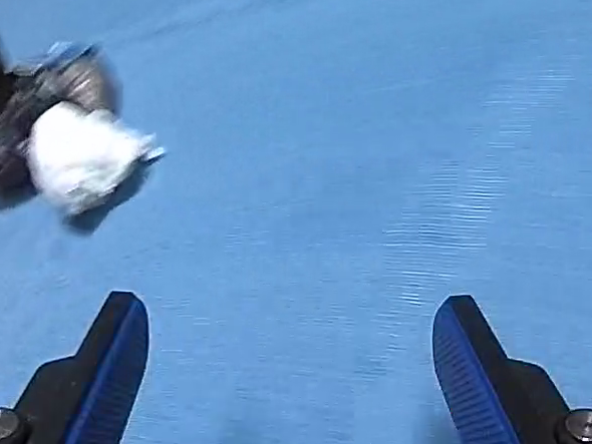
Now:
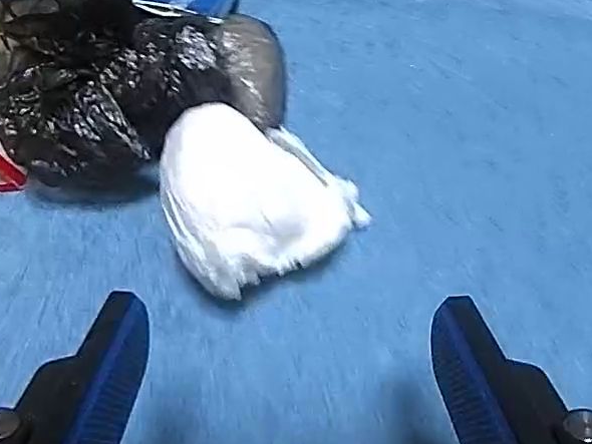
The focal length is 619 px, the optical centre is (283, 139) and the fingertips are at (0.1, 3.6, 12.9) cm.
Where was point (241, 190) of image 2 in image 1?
[70, 147]
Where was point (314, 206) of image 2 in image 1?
[120, 147]
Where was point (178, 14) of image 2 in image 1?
[44, 65]
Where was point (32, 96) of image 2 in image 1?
out of view
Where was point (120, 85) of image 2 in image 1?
[13, 116]
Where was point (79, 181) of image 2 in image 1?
[2, 186]
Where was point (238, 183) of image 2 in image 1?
[68, 144]
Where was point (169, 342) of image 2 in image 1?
[57, 264]
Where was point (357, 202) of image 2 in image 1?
[156, 144]
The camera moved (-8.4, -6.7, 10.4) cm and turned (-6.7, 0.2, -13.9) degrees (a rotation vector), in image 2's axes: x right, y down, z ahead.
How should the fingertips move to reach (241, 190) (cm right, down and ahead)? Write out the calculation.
In image 1: (70, 147)
Lens distortion: small
Corrected for the turn = (70, 147) rotated by (6.7, -0.2, 13.9) degrees = (79, 23)
Shift in y = 23 - 190 = -167 px
Pixels from centre = 23 - 139 = -116 px
Depth = (focal length · move down - pixels from centre · move ahead) / shift = (619 · (-6.7) - (-116) · 10.4) / (-167) = (-4147.3 - (-1206.4)) / (-167) = -2940.9 / (-167) = 17.6 cm
Right of the camera = (x - centre x) · depth / focal length = (241 - 283) · 17.6 / 619 = -1.2 cm
Down from the camera = (y - centre y) · depth / focal length = (190 - 139) · 17.6 / 619 = 1.5 cm
From the fingertips = (right, down, depth) - fingertips = (-1.2, 1.5, 17.6) - (0.1, 3.6, 12.9) = (-1.3, -2.1, 4.7) cm
Between the fingers? no
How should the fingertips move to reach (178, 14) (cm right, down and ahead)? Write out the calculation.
In image 1: (44, 65)
Lens distortion: too large to triangulate
Depth ≈ 22.3 cm
Right of the camera ≈ -3.9 cm
Down from the camera ≈ -4.6 cm
From the fingertips = (right, down, depth) - fingertips = (-3.9, -4.6, 22.3) - (0.1, 3.6, 12.9) = (-4.0, -8.2, 9.4) cm
Between the fingers? no
